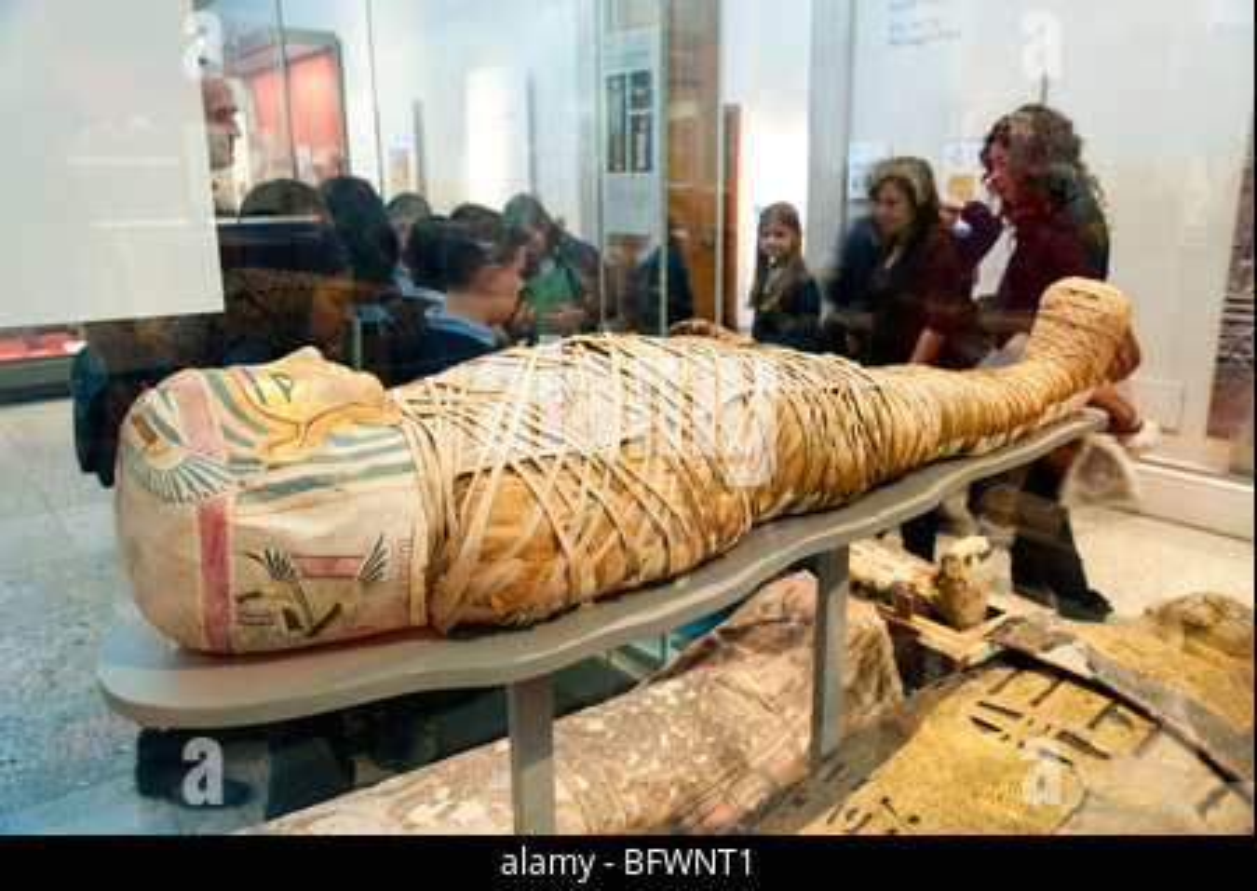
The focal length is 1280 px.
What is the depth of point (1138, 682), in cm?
234.5
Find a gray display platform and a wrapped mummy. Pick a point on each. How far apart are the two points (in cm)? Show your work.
Gray display platform: at (548, 643), depth ≈ 178.1 cm
Wrapped mummy: at (534, 473), depth ≈ 178.6 cm
Gap across the image ≈ 23.8 cm
Depth gap = 178.6 − 178.1 = 0.5 cm
Straight-line distance = √(gap across the image² + depth gap²) = √(23.8² + 0.5²) = 23.8 cm
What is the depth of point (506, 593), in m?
1.77
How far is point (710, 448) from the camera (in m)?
1.96
